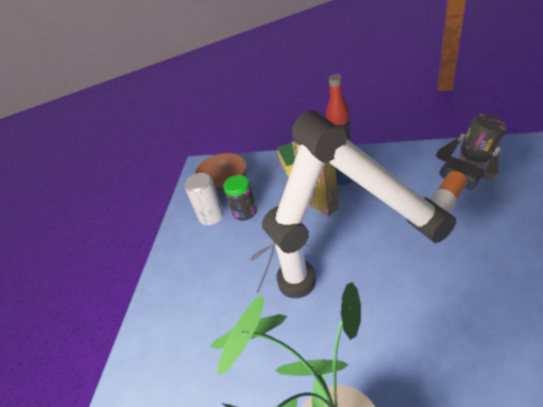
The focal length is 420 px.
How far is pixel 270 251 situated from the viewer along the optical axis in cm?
96.4

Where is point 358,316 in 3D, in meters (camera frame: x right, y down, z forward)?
(0.085, 0.111, 0.403)

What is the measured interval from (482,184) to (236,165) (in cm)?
64.1

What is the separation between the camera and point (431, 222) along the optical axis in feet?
2.481

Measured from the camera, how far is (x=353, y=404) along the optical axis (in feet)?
1.933

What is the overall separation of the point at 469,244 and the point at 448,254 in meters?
0.056

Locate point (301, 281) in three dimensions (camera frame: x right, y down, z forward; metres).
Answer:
(0.062, 0.159, 0.845)

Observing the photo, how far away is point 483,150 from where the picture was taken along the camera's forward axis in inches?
36.69

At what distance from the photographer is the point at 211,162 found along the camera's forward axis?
1.194 metres

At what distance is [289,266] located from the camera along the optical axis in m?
0.809

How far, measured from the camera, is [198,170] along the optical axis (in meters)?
1.164

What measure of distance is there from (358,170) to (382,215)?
0.320m

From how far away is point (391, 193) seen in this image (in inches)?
28.56

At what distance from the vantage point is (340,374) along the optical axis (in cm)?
72.8

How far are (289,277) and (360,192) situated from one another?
0.336 m

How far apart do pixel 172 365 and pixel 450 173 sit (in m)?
0.676

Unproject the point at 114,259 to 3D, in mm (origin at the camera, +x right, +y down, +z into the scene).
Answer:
(-833, 297, 2263)

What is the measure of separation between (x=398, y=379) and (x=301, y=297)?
24.3 cm

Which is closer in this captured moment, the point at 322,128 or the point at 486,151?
the point at 322,128
